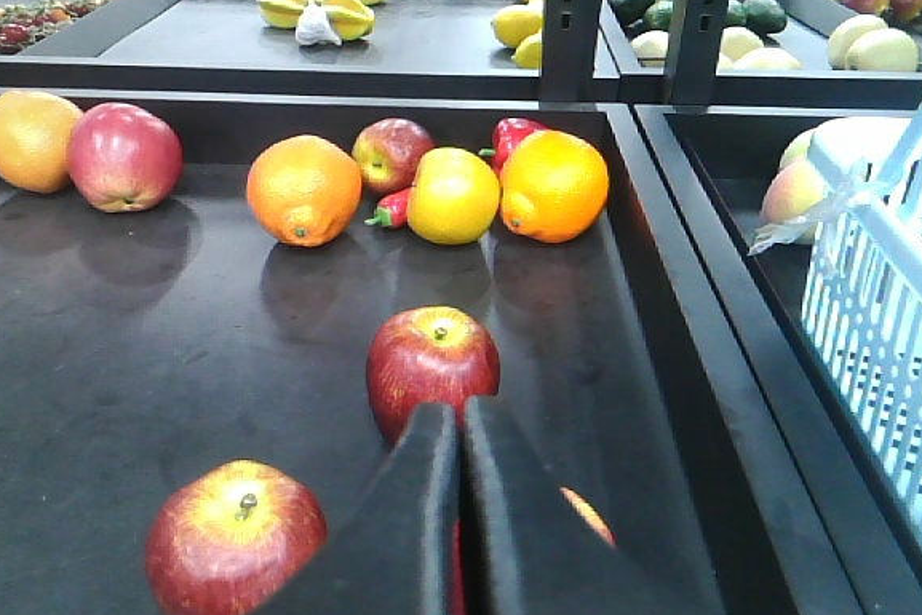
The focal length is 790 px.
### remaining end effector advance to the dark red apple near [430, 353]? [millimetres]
Around 273 millimetres forward.

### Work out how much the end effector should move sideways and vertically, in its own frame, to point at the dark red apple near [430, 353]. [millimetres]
It's 9 millimetres left and 132 millimetres down.

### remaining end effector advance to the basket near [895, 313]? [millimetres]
Around 271 millimetres forward.

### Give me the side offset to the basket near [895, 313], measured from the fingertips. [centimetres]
23.5 centimetres right, roughly.

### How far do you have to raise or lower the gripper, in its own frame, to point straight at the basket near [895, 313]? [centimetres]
Go 10.9 centimetres down.

